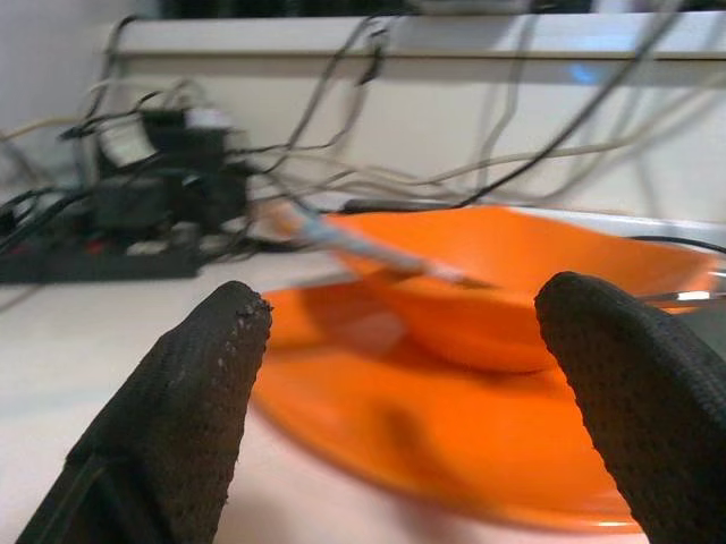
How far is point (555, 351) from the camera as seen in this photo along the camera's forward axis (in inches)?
3.89

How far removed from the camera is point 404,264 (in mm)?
185

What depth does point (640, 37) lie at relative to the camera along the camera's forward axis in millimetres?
442

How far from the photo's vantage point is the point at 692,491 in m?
0.060

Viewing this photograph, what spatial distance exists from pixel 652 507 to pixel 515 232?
28.0 centimetres

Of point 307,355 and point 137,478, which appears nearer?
point 137,478

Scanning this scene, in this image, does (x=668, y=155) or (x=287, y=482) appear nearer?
(x=287, y=482)

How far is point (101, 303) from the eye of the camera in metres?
0.322

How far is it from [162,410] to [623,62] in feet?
1.797

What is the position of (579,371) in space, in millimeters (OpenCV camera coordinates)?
(41, 19, 88)

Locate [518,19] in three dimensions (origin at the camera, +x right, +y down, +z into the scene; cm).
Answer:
(15.7, -26.4, 47.2)

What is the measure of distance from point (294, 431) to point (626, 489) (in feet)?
0.436

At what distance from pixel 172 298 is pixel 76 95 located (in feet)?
1.398

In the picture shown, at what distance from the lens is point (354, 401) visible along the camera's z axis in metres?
0.204

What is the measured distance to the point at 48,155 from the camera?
55.1 centimetres

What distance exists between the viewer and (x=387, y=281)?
19.3 cm

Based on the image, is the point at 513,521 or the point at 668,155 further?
the point at 668,155

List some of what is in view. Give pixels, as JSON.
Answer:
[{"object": "orange bowl", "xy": [512, 289]}]
